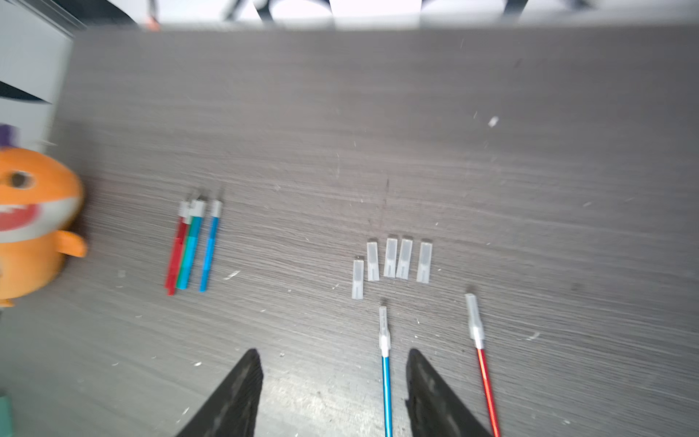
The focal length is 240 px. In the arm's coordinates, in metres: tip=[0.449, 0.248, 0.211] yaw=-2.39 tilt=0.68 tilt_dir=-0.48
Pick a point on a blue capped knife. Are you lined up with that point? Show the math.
Blue capped knife: pixel (385, 378)
Where the gripper would land if lowered straight down: (381, 297)
Gap right in the image ≈ 0.003 m
Gap up in the image ≈ -0.079 m
Image right, in the arm's axes = (cos(yaw), sin(yaw)) = (cos(-2.39), sin(-2.39)) = (-0.731, -0.683)
Image up, in the arm's axes = (-sin(yaw), cos(yaw)) = (0.683, -0.731)
Move = gap right × image right + gap up × image up = 0.003 × (-0.731, -0.683) + (-0.079) × (0.683, -0.731) = (-0.056, 0.056) m
Target = tip + move = (0.449, 0.248) + (-0.056, 0.056) = (0.393, 0.304) m
Length of the move = √((-0.056)² + 0.056²) = 0.079 m
Lined up (within 0.02 m)? 0.079 ≥ 0.02, so no
